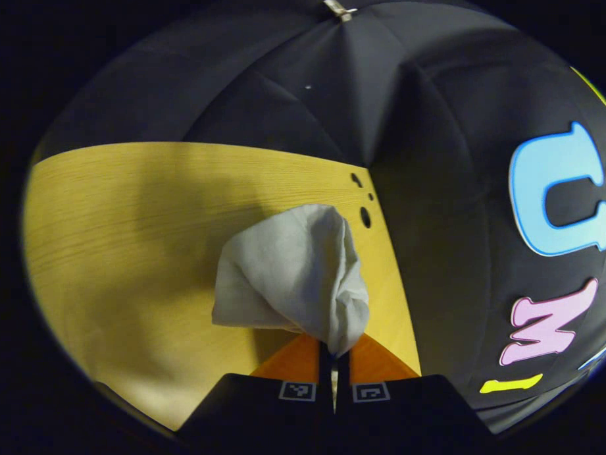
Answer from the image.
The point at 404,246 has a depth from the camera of 562 mm.
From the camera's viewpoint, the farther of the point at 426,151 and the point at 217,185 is the point at 426,151.
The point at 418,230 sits 508 mm from the camera.
